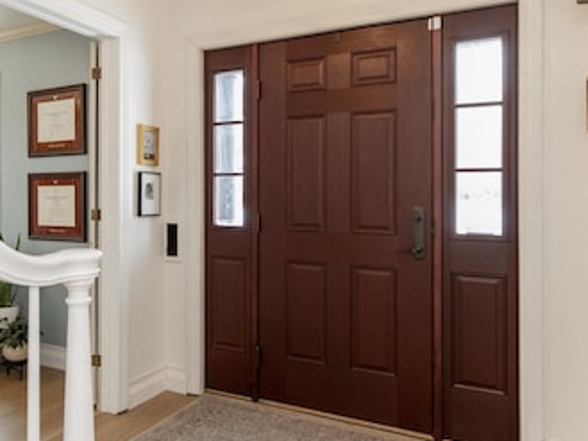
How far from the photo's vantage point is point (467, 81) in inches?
106

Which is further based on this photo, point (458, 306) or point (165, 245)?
point (165, 245)

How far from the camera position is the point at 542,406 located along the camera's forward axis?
8.48ft

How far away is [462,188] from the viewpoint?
8.95ft

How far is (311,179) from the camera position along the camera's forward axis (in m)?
3.00

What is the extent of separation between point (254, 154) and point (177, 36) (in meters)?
0.96

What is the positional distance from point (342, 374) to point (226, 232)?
1.06 m

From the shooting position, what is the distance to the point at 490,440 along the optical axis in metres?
2.73

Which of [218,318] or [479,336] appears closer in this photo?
[479,336]

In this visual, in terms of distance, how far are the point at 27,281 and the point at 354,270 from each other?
2079mm

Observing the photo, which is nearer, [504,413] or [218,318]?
[504,413]

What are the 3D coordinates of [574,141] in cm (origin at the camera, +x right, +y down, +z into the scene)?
(123, -36, 248)

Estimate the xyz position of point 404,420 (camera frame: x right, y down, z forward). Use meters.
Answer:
(0.56, 1.04, 2.88)

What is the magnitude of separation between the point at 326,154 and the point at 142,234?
1.22m

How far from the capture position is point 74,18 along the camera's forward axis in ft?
8.14

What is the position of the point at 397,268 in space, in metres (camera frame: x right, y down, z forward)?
(0.53, 0.25, 2.85)

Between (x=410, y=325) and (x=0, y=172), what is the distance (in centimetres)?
327

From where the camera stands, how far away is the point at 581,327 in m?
2.51

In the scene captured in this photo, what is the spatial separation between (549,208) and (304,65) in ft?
4.75

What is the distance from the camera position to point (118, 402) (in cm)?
293

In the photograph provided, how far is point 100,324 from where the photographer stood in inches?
116
